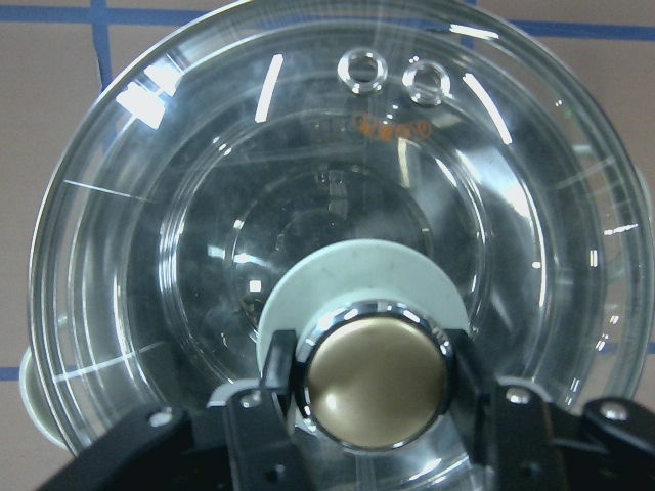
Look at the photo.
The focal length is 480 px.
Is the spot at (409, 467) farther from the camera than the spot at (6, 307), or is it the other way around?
spot at (6, 307)
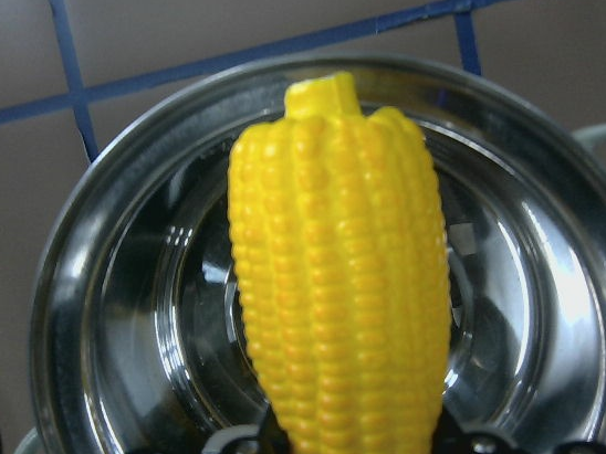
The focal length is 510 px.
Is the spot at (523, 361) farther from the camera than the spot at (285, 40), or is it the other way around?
spot at (285, 40)
